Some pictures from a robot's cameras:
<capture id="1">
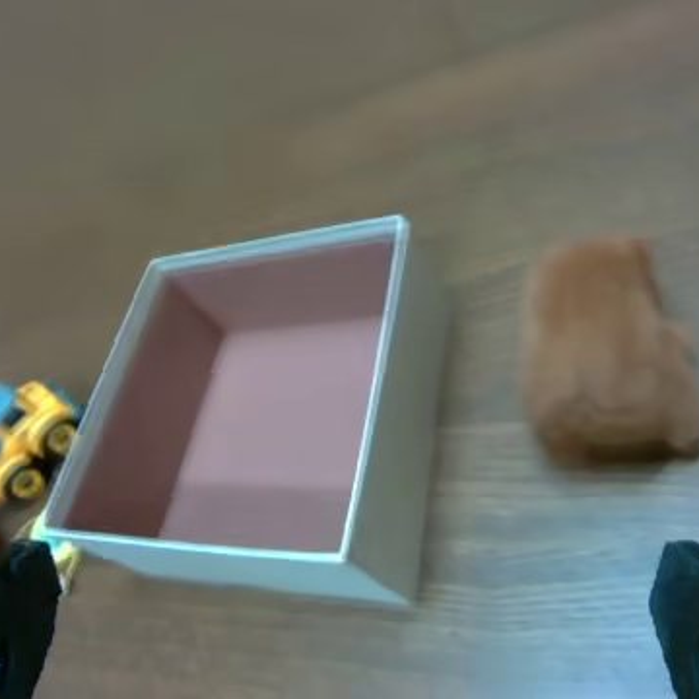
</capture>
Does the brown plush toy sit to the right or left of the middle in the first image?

right

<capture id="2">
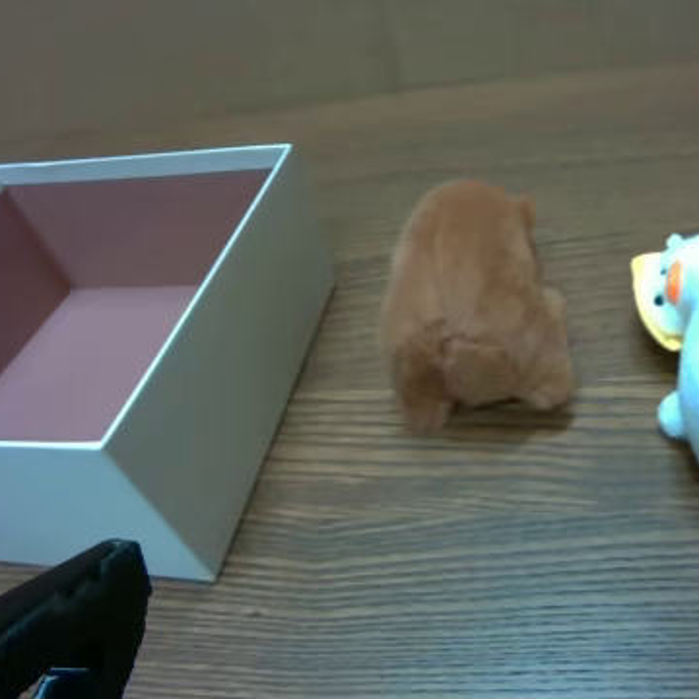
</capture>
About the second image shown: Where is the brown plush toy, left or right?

right

